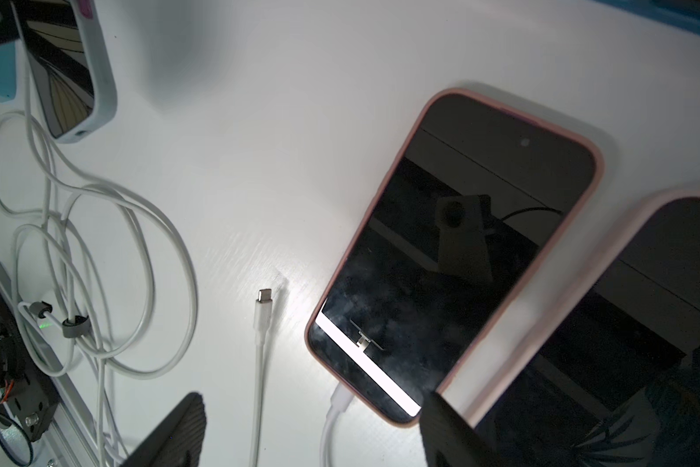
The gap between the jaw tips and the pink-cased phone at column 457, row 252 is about 3.6 in.
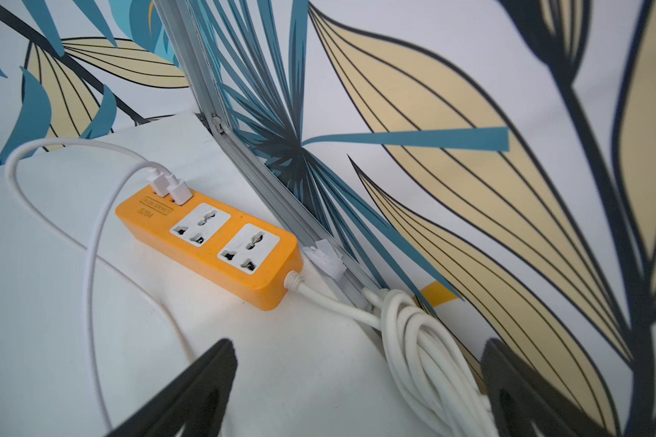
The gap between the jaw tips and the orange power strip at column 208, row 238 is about 6.0 in.
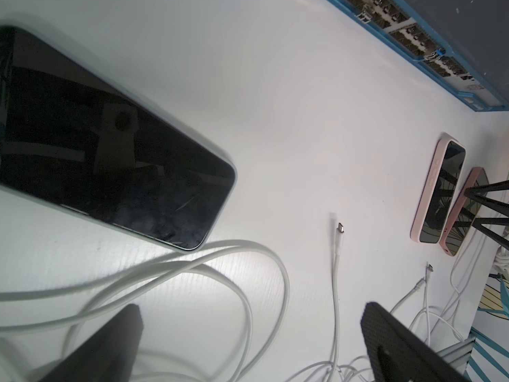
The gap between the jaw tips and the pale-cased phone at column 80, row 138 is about 5.0 in.
